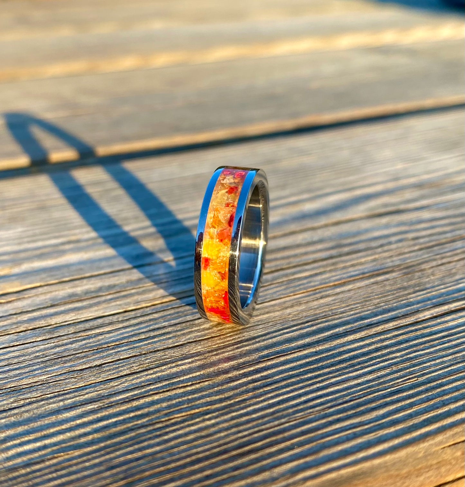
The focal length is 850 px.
(1) Looking at this photo, what's the depth of the ring located at 230,245? (in cm) Return JSON.
Solution: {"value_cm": 11.6}
(2) Looking at this photo, what's the depth of the spot at 379,373? (in cm) Return JSON.
Solution: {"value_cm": 11.8}
(3) How far is the spot at 379,373 located from the ring located at 230,245? (in cm) Return JSON.
Solution: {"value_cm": 2.7}
(4) depth of the orange opal inlay located at 219,245
(in cm) Return JSON.
Solution: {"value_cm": 11.6}
(5) How far is the spot at 302,388 from where the picture was taken? (in cm) Return JSON.
Solution: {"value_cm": 11.5}
(6) Checking: how far is the spot at 287,307 from my camera right now? (in cm) Return JSON.
Solution: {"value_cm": 13.1}
